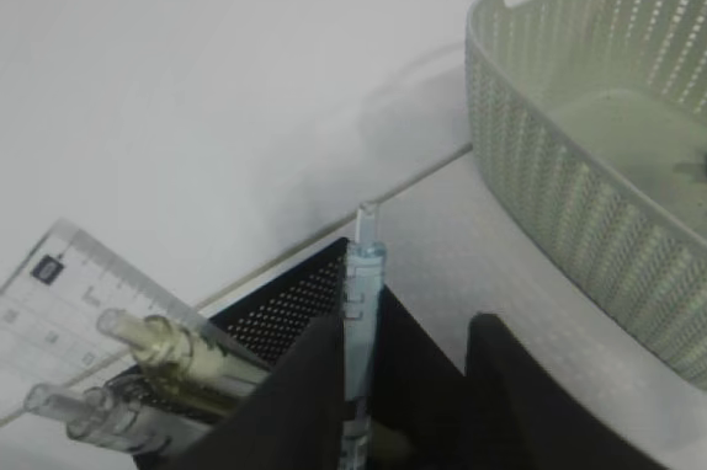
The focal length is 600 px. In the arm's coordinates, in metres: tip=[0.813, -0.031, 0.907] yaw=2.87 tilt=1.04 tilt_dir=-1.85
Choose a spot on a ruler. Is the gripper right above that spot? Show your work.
Ruler: pixel (68, 294)
Spot straight below the gripper: (401, 431)
Gap right in the picture ≈ -0.068 m
Gap up in the picture ≈ 0.010 m
Picture right, in the arm's axes = (cos(yaw), sin(yaw)) = (cos(2.87), sin(2.87)) = (-0.963, 0.268)
Picture up, in the arm's axes = (-sin(yaw), cos(yaw)) = (-0.268, -0.963)
Move = gap right · picture right + gap up · picture up = -0.068 · (-0.963, 0.268) + 0.010 · (-0.268, -0.963) = (0.063, -0.028) m
New position = tip + move = (0.813, -0.031) + (0.063, -0.028) = (0.876, -0.059) m
Length of the move = √(0.063² + (-0.028)²) = 0.069 m
Lined up (within 0.02 m)? 0.069 ≥ 0.02, so no
